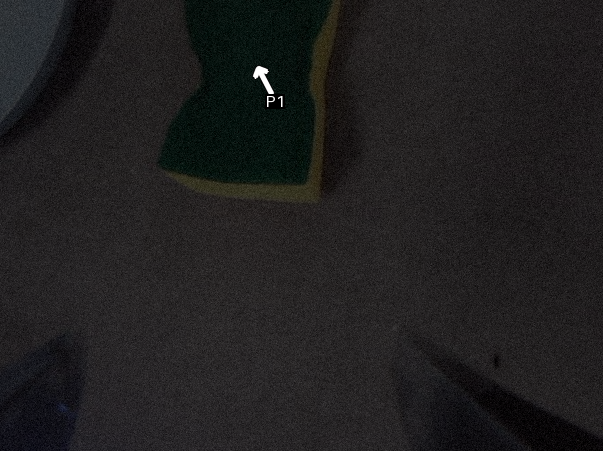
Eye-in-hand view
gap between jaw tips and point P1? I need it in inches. Around 5 inches to point P1.
